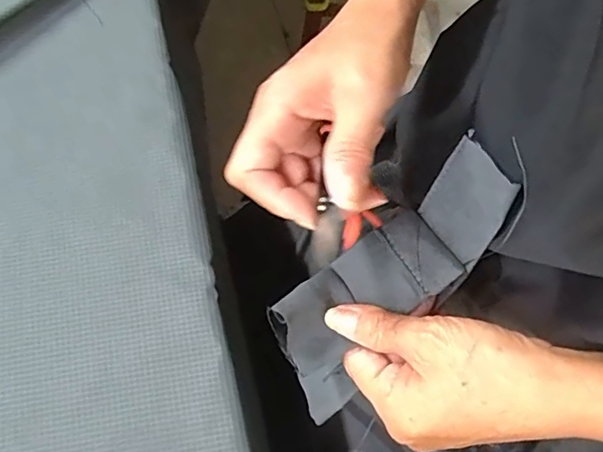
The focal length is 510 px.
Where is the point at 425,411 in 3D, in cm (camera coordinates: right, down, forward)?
(5.2, 7.8, 21.6)

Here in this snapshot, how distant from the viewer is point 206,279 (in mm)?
327

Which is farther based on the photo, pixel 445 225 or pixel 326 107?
pixel 445 225

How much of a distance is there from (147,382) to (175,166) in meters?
0.146

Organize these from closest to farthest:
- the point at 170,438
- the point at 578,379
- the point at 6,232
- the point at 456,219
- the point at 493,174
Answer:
1. the point at 578,379
2. the point at 493,174
3. the point at 456,219
4. the point at 170,438
5. the point at 6,232

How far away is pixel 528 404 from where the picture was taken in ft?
0.671

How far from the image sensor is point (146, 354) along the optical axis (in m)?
0.318

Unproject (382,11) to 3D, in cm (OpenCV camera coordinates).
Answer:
(3.7, -9.8, 23.4)

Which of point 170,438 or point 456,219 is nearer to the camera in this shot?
point 456,219

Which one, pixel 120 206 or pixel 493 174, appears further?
pixel 120 206

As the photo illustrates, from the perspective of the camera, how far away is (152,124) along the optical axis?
0.376 m

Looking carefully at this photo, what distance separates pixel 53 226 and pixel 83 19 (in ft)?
0.592

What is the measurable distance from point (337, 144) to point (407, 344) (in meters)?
0.094

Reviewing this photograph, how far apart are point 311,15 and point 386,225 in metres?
1.066

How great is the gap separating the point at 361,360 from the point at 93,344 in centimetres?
17.5

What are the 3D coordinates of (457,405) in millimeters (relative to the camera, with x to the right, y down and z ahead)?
(64, 74, 211)

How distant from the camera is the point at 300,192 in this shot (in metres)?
0.231

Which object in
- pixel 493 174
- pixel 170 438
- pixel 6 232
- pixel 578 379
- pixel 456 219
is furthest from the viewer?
pixel 6 232

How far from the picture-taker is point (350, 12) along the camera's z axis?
0.776 feet

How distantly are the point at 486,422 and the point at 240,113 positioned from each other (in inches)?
56.57

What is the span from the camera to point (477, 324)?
224 millimetres

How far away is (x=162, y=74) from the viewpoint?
38.9 centimetres

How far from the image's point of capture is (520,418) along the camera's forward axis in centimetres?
20.7
